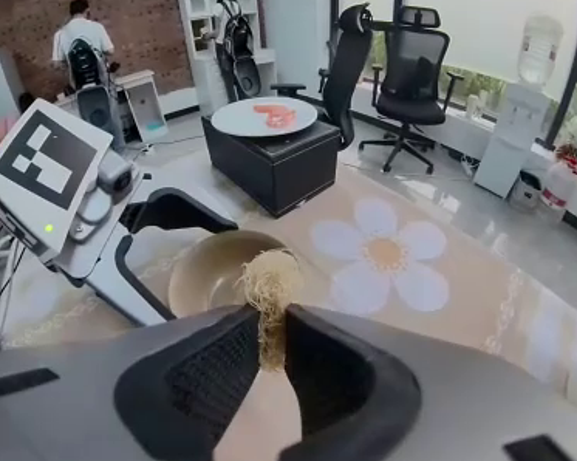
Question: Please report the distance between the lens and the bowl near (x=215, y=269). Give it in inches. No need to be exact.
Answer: 9

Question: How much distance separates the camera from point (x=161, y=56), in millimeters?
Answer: 2194

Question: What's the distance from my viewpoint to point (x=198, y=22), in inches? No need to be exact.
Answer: 80

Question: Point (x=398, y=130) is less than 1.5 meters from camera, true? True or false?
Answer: False

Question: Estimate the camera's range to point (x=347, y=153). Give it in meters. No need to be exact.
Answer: 1.97

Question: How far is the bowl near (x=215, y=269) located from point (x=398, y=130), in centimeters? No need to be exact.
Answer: 252

